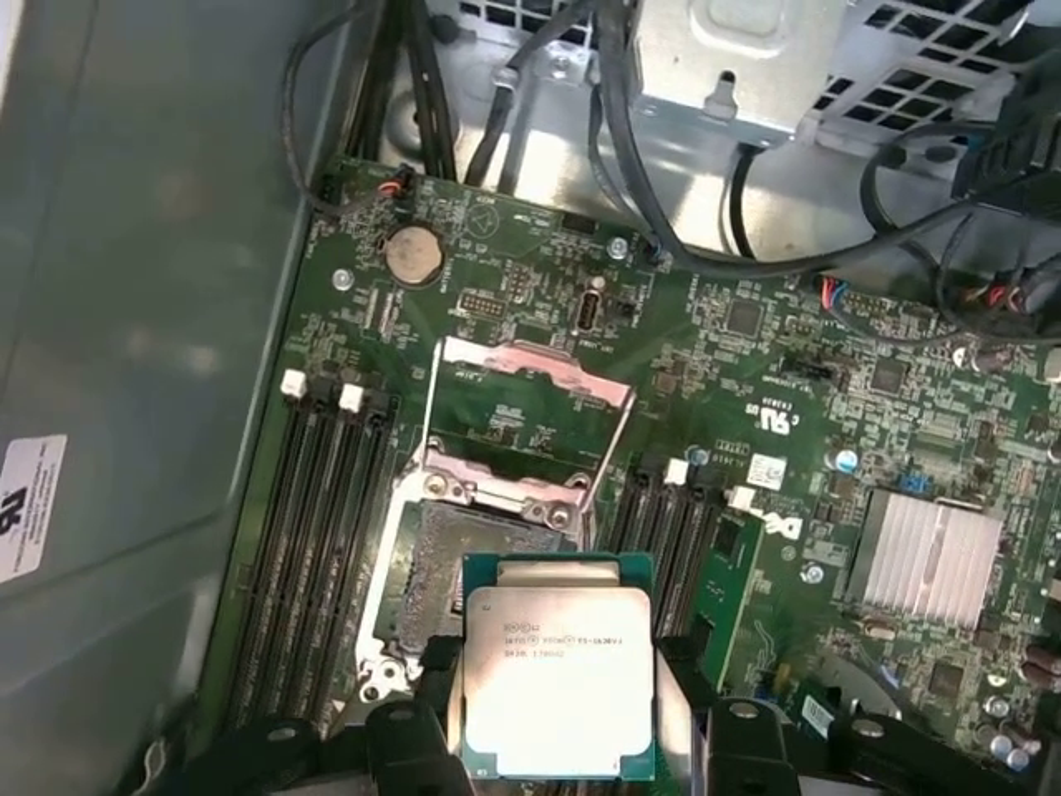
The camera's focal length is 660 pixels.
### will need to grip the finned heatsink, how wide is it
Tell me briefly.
The width across the finned heatsink works out to 46 millimeters.

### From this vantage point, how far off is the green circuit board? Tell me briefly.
From where the picture was taken, the green circuit board is about 243 millimeters away.

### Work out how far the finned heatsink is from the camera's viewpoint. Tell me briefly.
The estimated depth of the finned heatsink from the camera is 233 millimeters.

